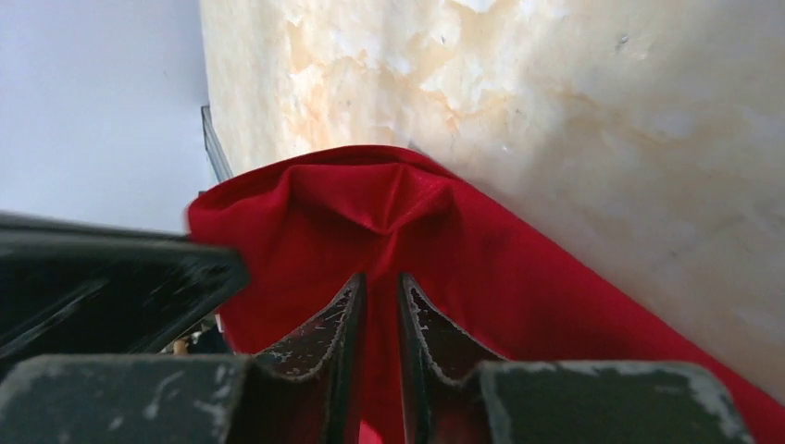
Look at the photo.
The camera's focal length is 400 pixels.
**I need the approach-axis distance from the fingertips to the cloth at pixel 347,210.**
It's 1.2cm.

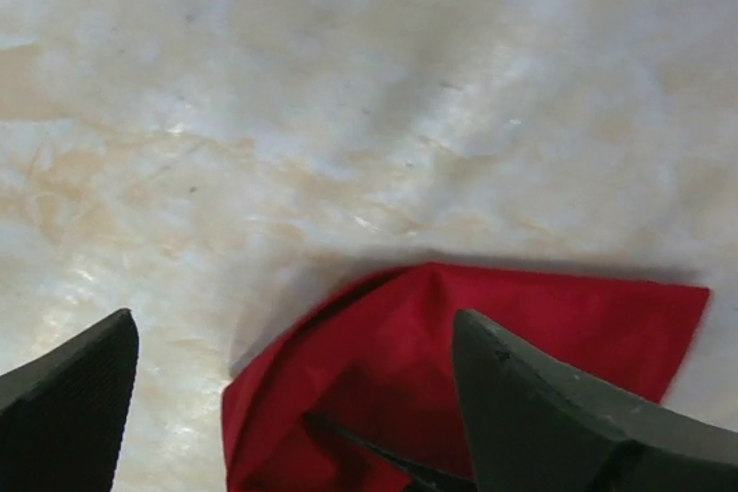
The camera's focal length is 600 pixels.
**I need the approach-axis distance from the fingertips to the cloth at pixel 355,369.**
It's 3.9cm.

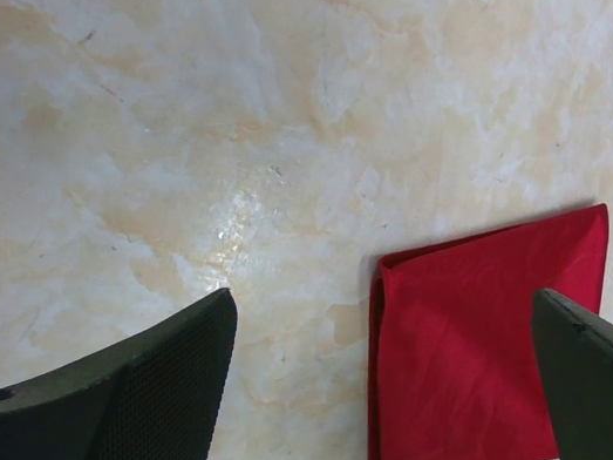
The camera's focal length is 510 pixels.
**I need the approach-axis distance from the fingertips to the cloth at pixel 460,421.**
It's 5.9cm.

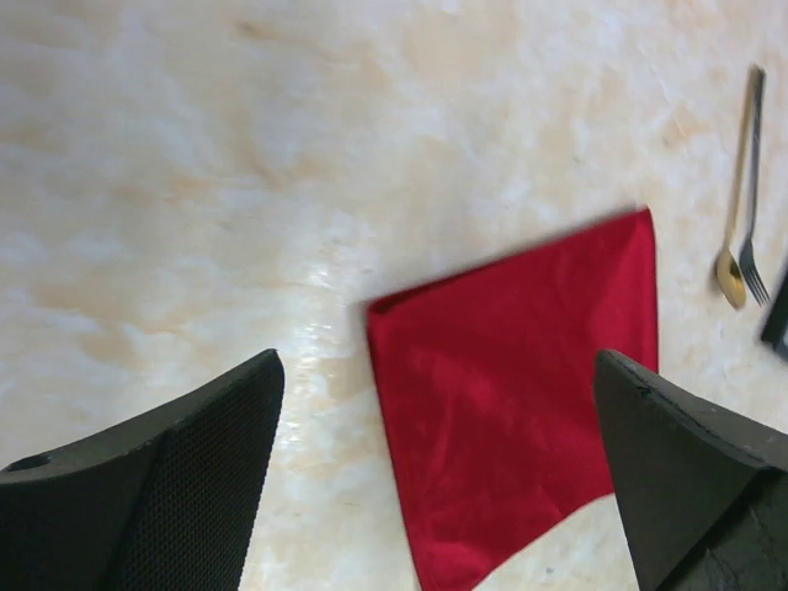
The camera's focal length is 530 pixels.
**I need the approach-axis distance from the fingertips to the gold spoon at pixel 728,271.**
It's 25.0cm.

